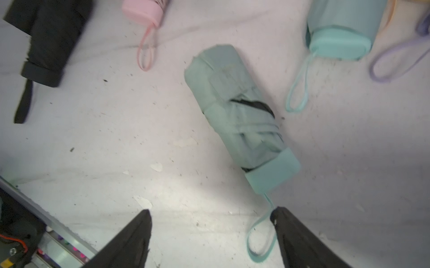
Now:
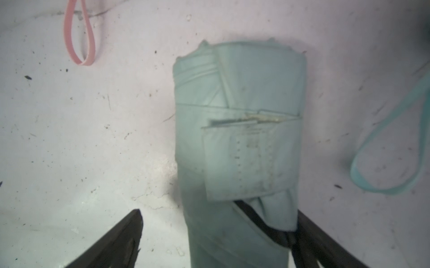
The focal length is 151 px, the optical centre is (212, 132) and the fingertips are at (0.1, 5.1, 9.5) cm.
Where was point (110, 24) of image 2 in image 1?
[160, 51]
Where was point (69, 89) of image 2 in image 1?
[132, 84]
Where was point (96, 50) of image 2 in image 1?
[151, 63]
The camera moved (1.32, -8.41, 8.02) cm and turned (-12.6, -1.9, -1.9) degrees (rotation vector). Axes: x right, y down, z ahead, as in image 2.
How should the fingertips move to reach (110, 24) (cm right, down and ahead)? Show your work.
In image 1: (160, 51)
Lens distortion: small
Without the rotation = (160, 51) rotated by (12.6, 1.9, 1.9) degrees = (161, 1)
Disparity in x = 161 - 110 = 51 px
Pixels from centre = 161 - 212 = -51 px
Depth = (focal length * move right - pixels from centre * move ahead) / disparity = (151 * 1.32 - (-51) * 8.02) / 51 = (199.32 - (-409.02)) / 51 = 608.34 / 51 = 11.9 cm
Right of the camera: about -8.1 cm
Down from the camera: about -8.0 cm
Offset = (right, down, depth) - fingertips = (-8.1, -8.0, 11.9) - (0.1, 5.1, 9.5) = (-8.2, -13.1, 2.4) cm
Is that point where the fingertips would close? no
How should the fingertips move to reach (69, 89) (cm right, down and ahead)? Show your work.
In image 1: (132, 84)
Lens distortion: small
Without the rotation = (132, 84) rotated by (12.6, 1.9, 1.9) degrees = (133, 42)
Disparity in x = 133 - 69 = 64 px
Pixels from centre = 133 - 212 = -79 px
Depth = (focal length * move right - pixels from centre * move ahead) / disparity = (151 * 1.32 - (-79) * 8.02) / 64 = (199.32 - (-633.58)) / 64 = 832.9 / 64 = 13.0 cm
Right of the camera: about -12.4 cm
Down from the camera: about -3.4 cm
Offset = (right, down, depth) - fingertips = (-12.4, -3.4, 13.0) - (0.1, 5.1, 9.5) = (-12.5, -8.5, 3.5) cm
Is that point where the fingertips would close? no
